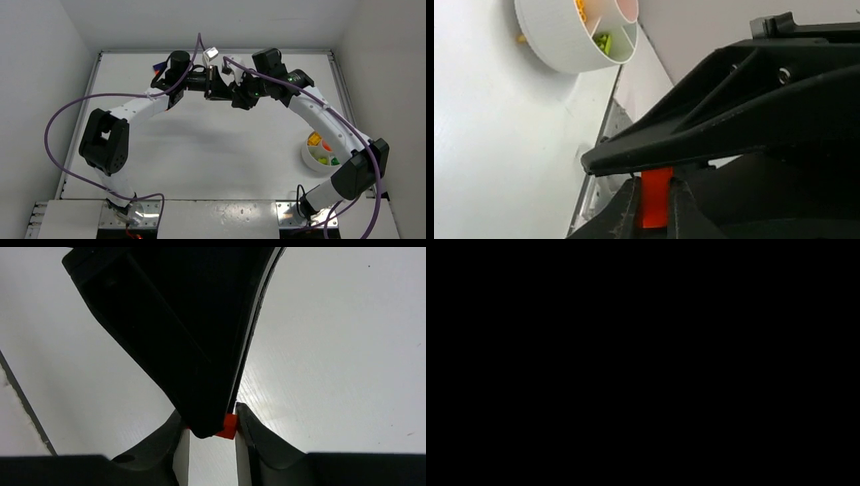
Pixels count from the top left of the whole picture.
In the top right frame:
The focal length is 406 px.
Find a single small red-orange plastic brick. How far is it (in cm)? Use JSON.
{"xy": [657, 197], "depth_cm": 14.5}
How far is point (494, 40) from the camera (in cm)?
42.9
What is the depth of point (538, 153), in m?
0.47
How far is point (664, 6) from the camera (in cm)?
73.4
